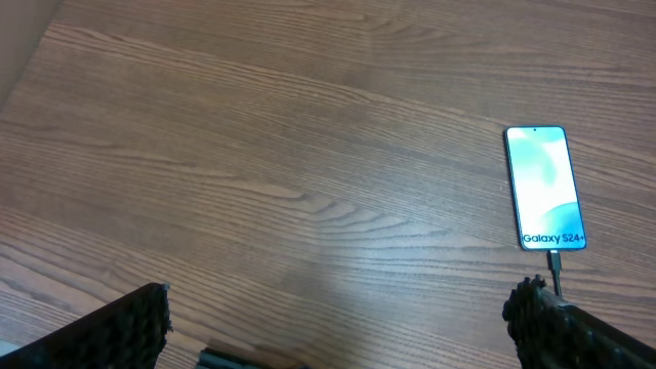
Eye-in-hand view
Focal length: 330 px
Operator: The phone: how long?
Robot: 6.1 in
